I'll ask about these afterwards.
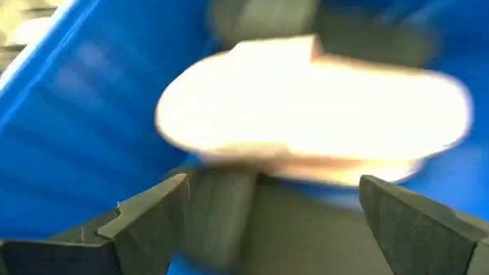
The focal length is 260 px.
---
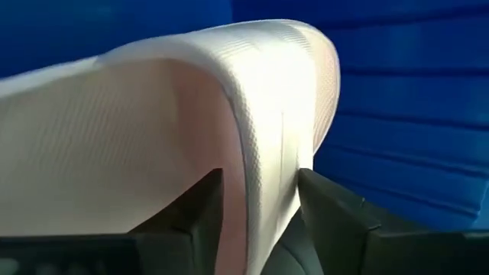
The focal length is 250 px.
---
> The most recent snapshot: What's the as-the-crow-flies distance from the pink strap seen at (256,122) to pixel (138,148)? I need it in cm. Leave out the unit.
6.7
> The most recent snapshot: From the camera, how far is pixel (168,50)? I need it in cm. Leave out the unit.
8.8
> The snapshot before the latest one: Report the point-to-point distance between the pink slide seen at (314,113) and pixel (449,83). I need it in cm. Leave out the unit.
11.2
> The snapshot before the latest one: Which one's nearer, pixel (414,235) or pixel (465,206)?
pixel (414,235)
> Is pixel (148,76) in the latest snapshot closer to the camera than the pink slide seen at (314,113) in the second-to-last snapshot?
Yes.
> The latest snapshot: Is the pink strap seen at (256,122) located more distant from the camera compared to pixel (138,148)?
No.
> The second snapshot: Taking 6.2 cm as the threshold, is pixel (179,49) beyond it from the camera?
Yes.
